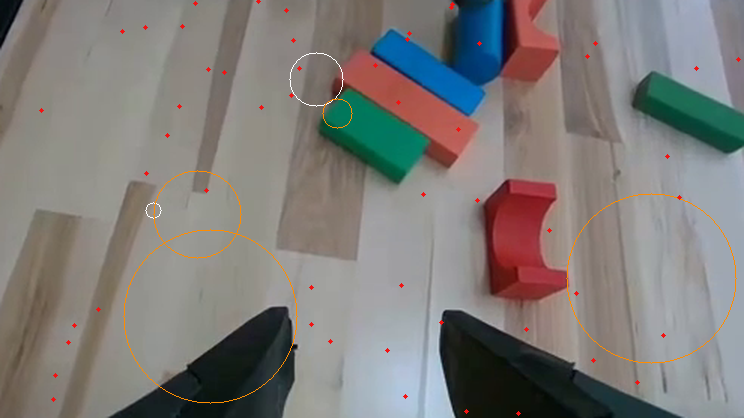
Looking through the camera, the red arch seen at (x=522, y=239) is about 277 mm away.
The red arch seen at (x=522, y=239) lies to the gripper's right.
